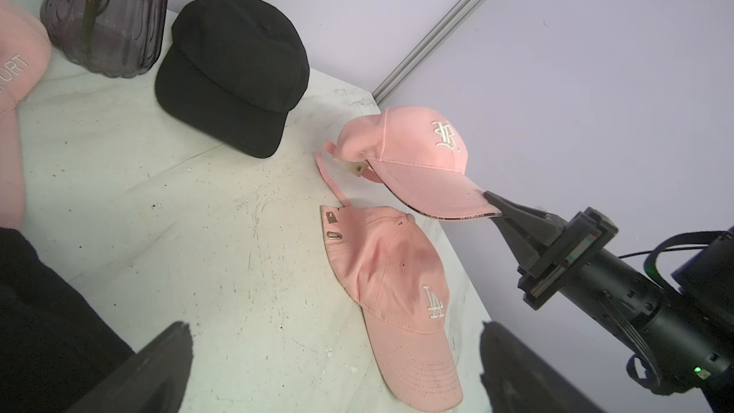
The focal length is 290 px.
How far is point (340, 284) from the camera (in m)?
0.39
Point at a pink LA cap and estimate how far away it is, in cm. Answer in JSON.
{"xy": [413, 149], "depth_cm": 37.8}
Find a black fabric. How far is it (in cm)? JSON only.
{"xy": [231, 81], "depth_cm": 39.7}
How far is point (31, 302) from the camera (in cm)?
15.6
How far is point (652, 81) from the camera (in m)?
0.51
